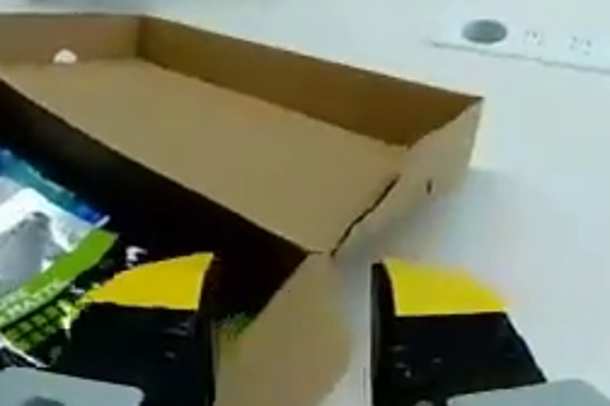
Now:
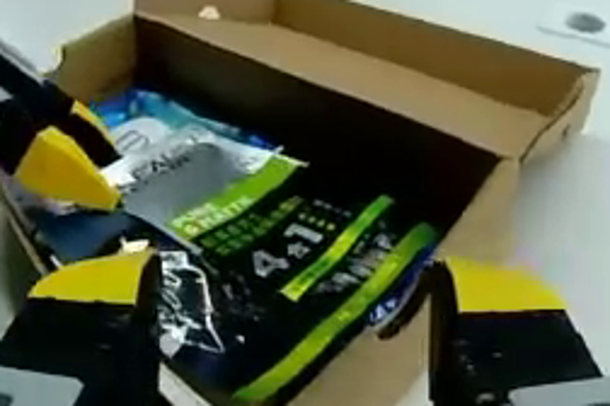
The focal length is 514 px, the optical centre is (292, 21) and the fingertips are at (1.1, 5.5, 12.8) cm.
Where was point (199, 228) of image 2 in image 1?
[5, 318]
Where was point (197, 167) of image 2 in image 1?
[21, 242]
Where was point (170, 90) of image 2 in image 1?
[21, 147]
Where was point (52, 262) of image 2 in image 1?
out of view
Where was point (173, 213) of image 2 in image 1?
out of view
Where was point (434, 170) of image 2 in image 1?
[246, 254]
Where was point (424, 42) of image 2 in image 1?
[290, 76]
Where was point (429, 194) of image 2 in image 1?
[249, 276]
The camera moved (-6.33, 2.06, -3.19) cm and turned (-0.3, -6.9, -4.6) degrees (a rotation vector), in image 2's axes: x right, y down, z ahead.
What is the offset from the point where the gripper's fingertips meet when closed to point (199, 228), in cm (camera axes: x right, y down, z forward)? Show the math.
Same point in image 1: (5, 318)
Lens distortion: too large to triangulate
Depth ≈ 20.2 cm
Right of the camera ≈ -3.9 cm
Down from the camera ≈ 8.8 cm
From the fingertips = (right, down, depth) − fingertips = (-3.9, 8.8, 20.2) − (1.1, 5.5, 12.8) = (-5.0, 3.3, 7.4) cm
Would the fingertips close on that exact spot? no
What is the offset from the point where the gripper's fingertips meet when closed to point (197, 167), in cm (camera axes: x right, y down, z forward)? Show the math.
Same point in image 1: (21, 242)
Lens distortion: too large to triangulate
Depth ≈ 24.9 cm
Right of the camera ≈ -4.8 cm
Down from the camera ≈ 7.4 cm
From the fingertips = (right, down, depth) − fingertips = (-4.8, 7.4, 24.9) − (1.1, 5.5, 12.8) = (-5.9, 1.9, 12.1) cm
Would the fingertips close on that exact spot? no
